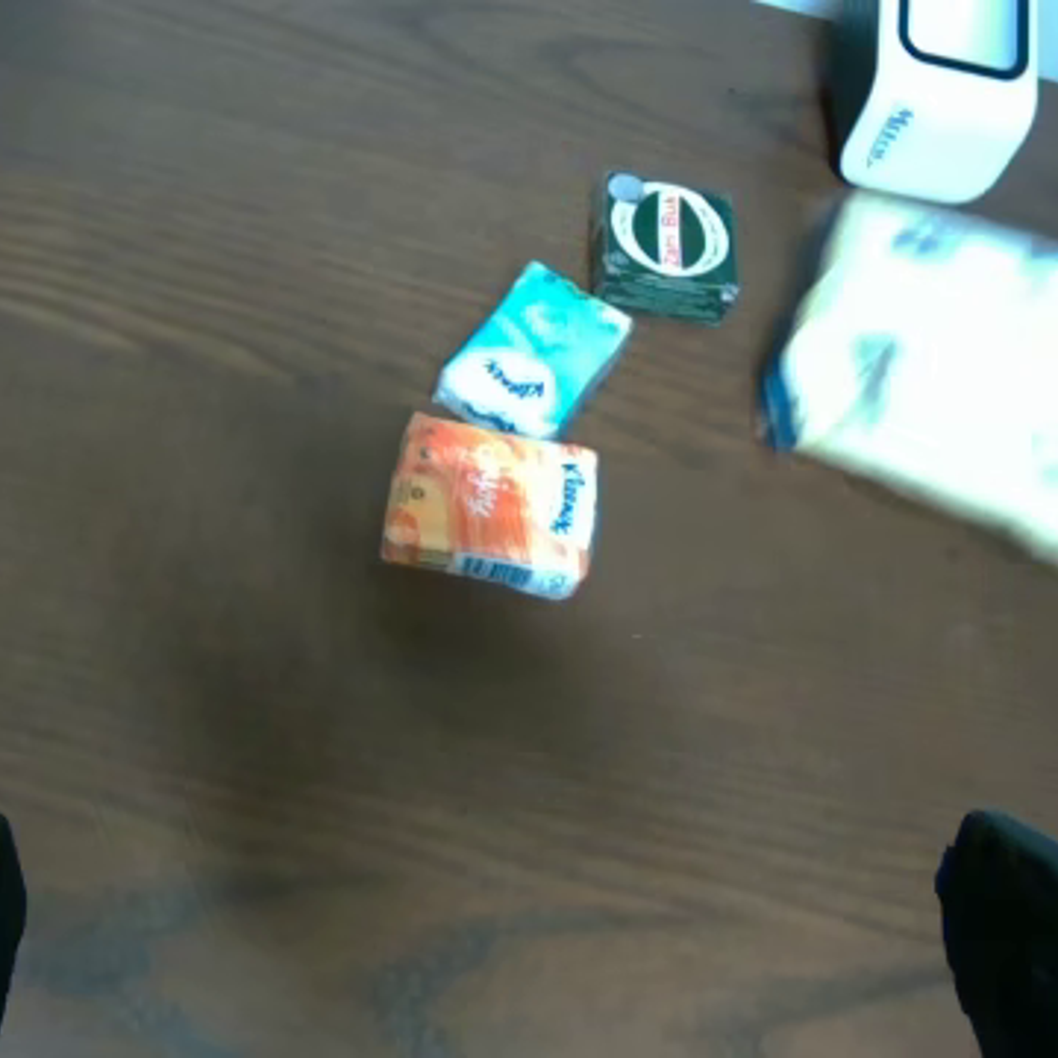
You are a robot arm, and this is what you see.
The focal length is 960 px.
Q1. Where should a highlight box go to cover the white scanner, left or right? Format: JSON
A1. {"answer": "right"}

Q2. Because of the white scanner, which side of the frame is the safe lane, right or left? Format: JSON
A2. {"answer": "left"}

